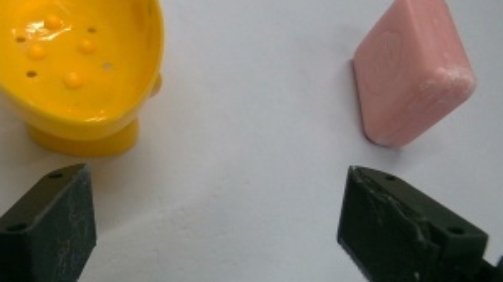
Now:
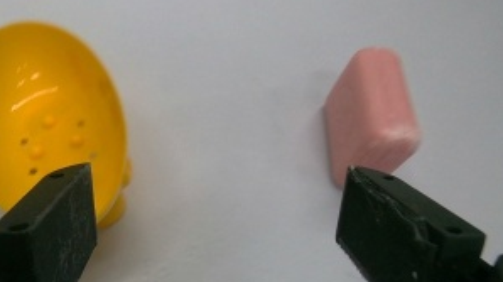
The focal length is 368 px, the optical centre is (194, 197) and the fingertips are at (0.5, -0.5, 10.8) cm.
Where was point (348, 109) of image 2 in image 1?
[391, 53]
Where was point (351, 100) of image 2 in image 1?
[395, 43]
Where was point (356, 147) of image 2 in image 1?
[404, 90]
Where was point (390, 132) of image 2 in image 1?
[446, 72]
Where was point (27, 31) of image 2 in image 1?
out of view
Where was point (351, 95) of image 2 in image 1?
[395, 38]
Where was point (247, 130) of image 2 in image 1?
[272, 73]
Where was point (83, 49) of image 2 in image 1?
out of view
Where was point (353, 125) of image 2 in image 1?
[398, 67]
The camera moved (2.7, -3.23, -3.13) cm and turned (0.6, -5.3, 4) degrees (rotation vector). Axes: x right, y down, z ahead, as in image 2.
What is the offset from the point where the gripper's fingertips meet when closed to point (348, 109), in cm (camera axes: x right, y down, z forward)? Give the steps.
Match in image 1: (391, 53)
Lens distortion: small
With the camera's turn undone = (391, 53) rotated by (-0.6, 5.3, -4) degrees = (425, 34)
Parallax in x = 425 - 348 = 77 px
Pixels from centre = 425 - 194 = 231 px
Depth = (focal length * move right - pixels from centre * move ahead) / parallax = (368 * 2.7 - 231 * (-3.13)) / 77 = (993.6 - (-723.03)) / 77 = 1716.63 / 77 = 22.3 cm
Right of the camera = (x - centre x) * depth / focal length = (348 - 194) * 22.3 / 368 = 9.3 cm
Down from the camera = (y - centre y) * depth / focal length = (109 - 197) * 22.3 / 368 = -5.3 cm
Offset = (right, down, depth) - fingertips = (9.3, -5.3, 22.3) - (0.5, -0.5, 10.8) = (8.8, -4.8, 11.5) cm
Is that point where the fingertips would close? no
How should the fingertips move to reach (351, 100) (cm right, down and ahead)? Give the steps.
Match in image 1: (395, 43)
Lens distortion: small
With the camera's turn undone = (395, 43) rotated by (-0.6, 5.3, -4) degrees = (429, 23)
Parallax in x = 429 - 351 = 78 px
Pixels from centre = 429 - 194 = 235 px
Depth = (focal length * move right - pixels from centre * move ahead) / parallax = (368 * 2.7 - 235 * (-3.13)) / 78 = (993.6 - (-735.55)) / 78 = 1729.15 / 78 = 22.2 cm
Right of the camera = (x - centre x) * depth / focal length = (351 - 194) * 22.2 / 368 = 9.5 cm
Down from the camera = (y - centre y) * depth / focal length = (100 - 197) * 22.2 / 368 = -5.9 cm
Offset = (right, down, depth) - fingertips = (9.5, -5.9, 22.2) - (0.5, -0.5, 10.8) = (9.0, -5.4, 11.4) cm
Is that point where the fingertips would close? no
